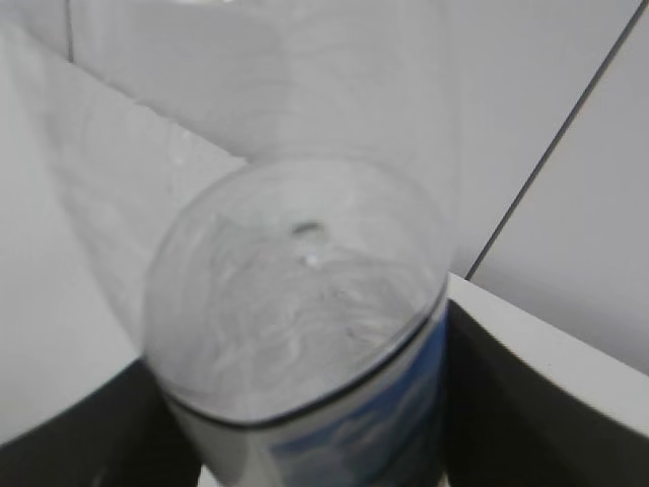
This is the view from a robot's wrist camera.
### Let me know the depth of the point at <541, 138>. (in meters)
0.305

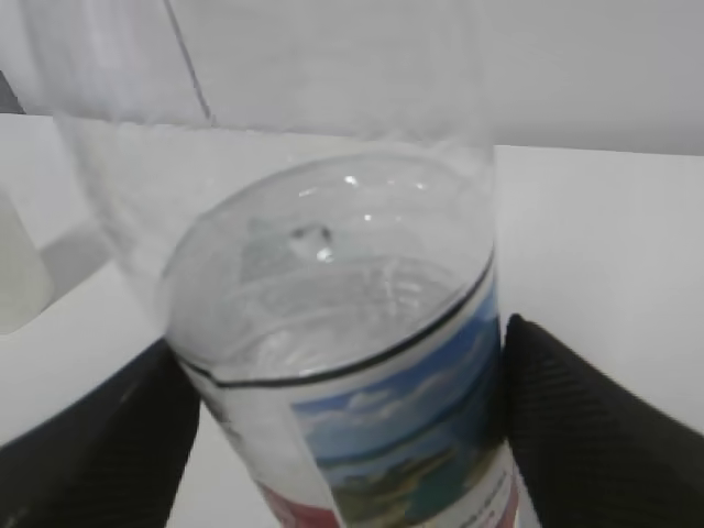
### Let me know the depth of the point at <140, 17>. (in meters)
0.492

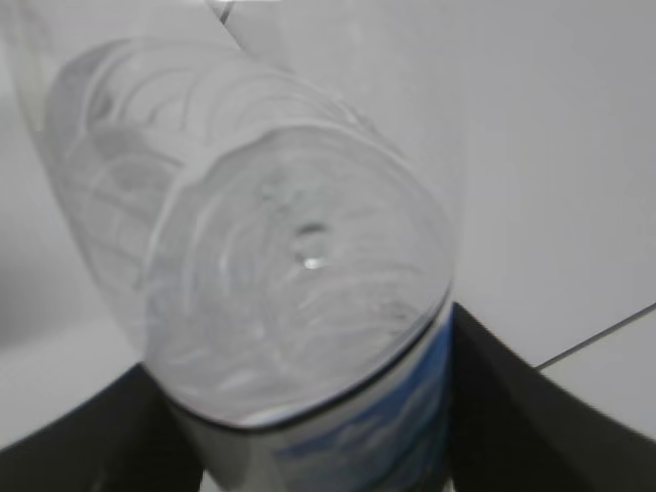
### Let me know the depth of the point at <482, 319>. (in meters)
0.382

